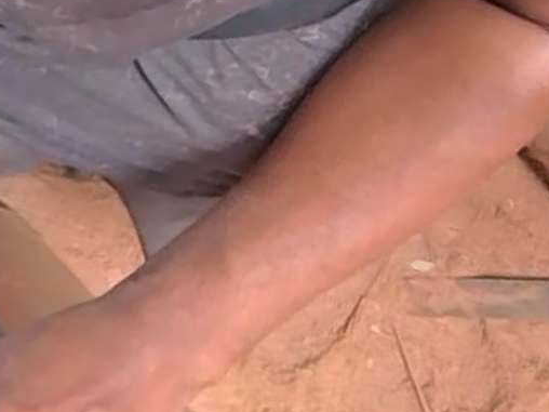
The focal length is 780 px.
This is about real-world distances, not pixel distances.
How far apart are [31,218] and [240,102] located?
3.116ft

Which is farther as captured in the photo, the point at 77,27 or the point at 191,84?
the point at 191,84

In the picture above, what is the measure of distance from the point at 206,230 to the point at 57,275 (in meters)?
0.954

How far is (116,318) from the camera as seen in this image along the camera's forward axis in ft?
1.171

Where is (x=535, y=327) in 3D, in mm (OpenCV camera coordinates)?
(404, 186, 1199)

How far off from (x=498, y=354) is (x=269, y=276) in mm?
921

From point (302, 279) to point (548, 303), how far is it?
939 mm

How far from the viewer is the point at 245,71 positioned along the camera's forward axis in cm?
37.1

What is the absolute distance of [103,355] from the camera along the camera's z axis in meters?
0.346

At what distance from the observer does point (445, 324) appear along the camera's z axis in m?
1.233

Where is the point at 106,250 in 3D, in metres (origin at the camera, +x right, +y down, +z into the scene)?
(-0.266, 0.069, 1.275)

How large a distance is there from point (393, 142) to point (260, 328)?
108mm

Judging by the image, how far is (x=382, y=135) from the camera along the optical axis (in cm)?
34.8

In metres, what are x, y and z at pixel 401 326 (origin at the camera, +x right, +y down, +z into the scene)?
(0.202, 0.188, 1.239)

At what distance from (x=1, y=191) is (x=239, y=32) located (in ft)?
3.319

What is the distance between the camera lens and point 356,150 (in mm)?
353

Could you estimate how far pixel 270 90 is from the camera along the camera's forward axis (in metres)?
0.380

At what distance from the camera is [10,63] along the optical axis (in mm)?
387

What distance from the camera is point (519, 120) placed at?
33.4 centimetres
